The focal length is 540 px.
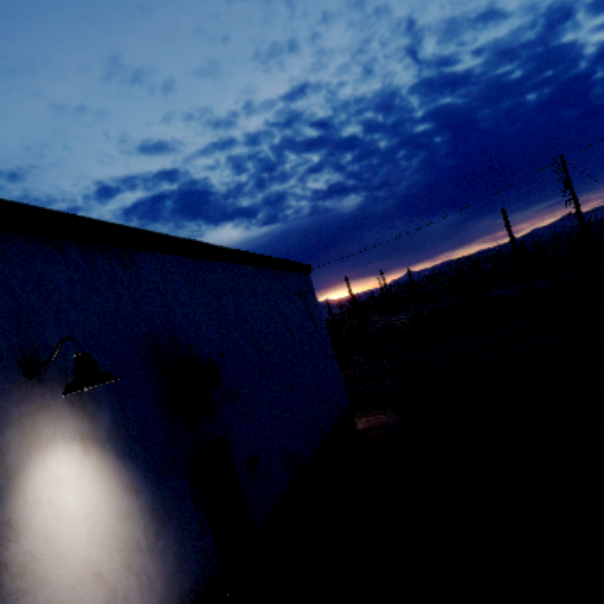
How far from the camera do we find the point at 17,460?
3.93m

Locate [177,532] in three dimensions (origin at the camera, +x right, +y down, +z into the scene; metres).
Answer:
(-1.33, 2.45, 5.53)

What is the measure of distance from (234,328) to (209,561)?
12.8 ft

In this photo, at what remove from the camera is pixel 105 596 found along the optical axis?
429 centimetres

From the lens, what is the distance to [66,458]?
440 centimetres

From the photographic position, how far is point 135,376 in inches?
226

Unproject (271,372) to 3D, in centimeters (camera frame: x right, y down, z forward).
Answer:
(-58, 134, 1000)

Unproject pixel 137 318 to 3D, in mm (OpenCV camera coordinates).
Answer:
(-1905, 208, 6154)

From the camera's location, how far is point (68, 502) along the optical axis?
14.0 ft

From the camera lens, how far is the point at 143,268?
6679mm

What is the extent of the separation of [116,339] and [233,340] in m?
3.16

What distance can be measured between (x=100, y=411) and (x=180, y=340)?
208 centimetres

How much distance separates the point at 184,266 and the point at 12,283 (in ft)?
11.2

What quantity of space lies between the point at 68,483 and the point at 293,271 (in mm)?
10135

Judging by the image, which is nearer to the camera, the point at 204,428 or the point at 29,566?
the point at 29,566

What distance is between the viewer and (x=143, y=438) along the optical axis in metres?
5.52

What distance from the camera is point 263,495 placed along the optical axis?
25.9 feet

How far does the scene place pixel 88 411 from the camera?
4.85 m

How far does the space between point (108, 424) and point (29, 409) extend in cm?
96
